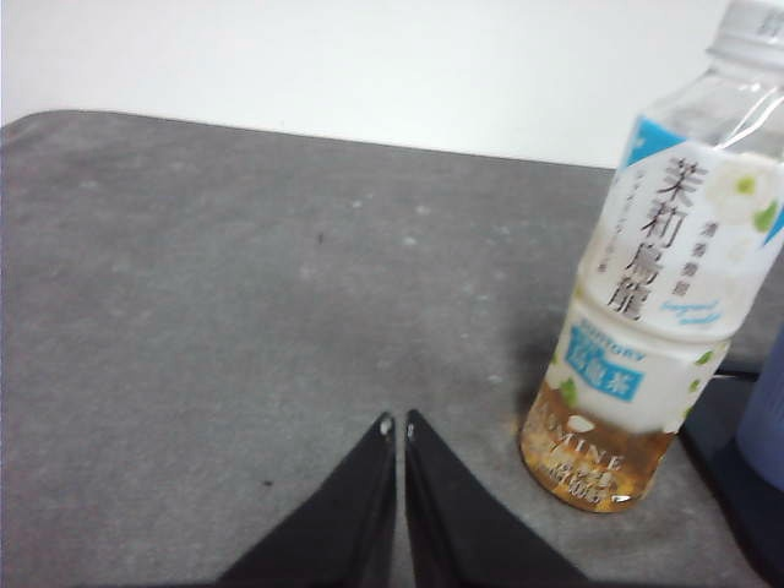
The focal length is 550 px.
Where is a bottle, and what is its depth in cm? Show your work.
Position in the image: (684, 245)
Edges: (598, 222), (758, 286)
Size in pixels = sqrt((758 - 598)**2 + (286 - 222)**2) = 172 px
Real size ~ 5.9 cm
Depth = focal length * real size / size in pixels = 550 * 5.9 / 172 = 18.9 cm
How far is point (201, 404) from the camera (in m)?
0.292
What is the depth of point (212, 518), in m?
0.237
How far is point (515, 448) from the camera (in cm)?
29.2
